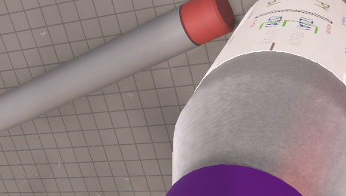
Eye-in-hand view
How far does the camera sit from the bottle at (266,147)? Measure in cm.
9.1 centimetres.

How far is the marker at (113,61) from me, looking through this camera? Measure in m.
0.200 metres.

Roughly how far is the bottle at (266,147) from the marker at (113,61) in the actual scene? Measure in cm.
11.9 centimetres.

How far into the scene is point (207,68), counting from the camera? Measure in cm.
20.8 centimetres.

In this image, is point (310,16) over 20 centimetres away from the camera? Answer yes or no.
No.

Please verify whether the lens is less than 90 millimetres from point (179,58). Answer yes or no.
No.

